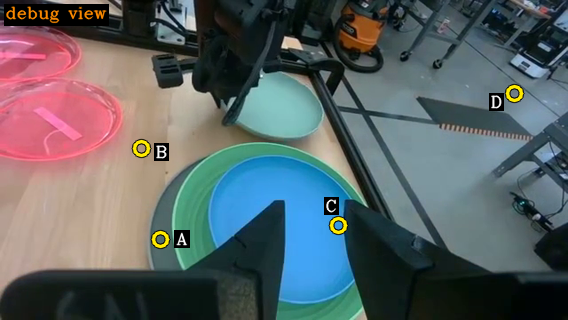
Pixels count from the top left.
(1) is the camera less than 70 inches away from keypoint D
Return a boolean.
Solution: False
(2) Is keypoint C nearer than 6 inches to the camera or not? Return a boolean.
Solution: False
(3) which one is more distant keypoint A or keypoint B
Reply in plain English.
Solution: It's keypoint B.
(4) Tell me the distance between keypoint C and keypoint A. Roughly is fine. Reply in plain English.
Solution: 8 inches or so.
